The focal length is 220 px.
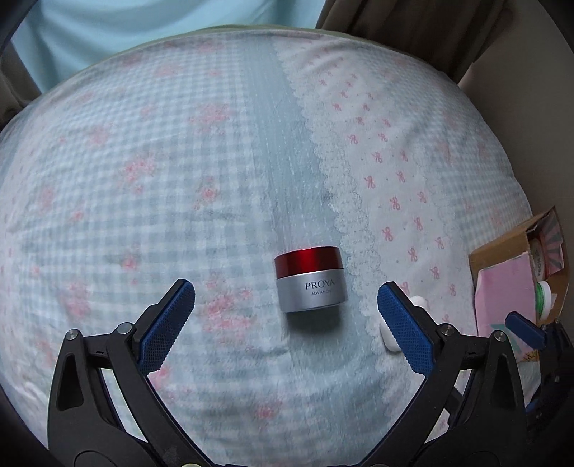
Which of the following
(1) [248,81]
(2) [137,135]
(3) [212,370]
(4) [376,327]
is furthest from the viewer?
(1) [248,81]

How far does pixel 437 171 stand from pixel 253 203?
0.255 m

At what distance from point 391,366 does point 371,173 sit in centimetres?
20.4

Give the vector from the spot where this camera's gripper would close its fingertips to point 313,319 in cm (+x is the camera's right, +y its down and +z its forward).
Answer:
(2.2, 4.6, 3.8)

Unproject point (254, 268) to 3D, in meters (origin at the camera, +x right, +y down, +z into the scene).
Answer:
(-0.026, 0.038, 0.177)

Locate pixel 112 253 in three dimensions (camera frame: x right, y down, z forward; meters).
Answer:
(-0.161, 0.030, 0.156)

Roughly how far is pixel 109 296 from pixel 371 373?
24.6 centimetres

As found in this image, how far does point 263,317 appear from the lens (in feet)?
0.535

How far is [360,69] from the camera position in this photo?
12.81 inches

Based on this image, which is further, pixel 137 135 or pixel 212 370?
pixel 137 135

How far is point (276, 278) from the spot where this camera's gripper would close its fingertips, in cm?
4.8

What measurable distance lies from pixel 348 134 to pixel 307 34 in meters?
0.301

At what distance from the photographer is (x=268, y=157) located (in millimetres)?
218

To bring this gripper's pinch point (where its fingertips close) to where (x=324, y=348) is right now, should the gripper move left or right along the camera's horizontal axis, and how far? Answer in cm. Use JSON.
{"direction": "right", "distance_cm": 3.2}

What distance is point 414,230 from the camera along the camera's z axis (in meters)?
0.215

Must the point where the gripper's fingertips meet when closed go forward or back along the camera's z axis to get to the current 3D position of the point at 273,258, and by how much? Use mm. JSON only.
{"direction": "forward", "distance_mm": 52}

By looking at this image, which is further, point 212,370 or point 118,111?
point 118,111

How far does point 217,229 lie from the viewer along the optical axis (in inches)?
7.21

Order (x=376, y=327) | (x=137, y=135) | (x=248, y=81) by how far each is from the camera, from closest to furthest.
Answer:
(x=376, y=327) → (x=137, y=135) → (x=248, y=81)

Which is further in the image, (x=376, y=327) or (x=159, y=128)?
(x=159, y=128)

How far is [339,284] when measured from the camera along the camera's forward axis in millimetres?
146

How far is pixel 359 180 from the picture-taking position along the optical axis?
226 mm

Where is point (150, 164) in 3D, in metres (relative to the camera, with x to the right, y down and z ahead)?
(-0.143, -0.059, 0.194)

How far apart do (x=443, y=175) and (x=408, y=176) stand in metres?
0.078

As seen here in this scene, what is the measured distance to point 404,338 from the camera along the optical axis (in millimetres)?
70

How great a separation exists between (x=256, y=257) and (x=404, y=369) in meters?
0.184

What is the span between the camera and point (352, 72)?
31.4cm
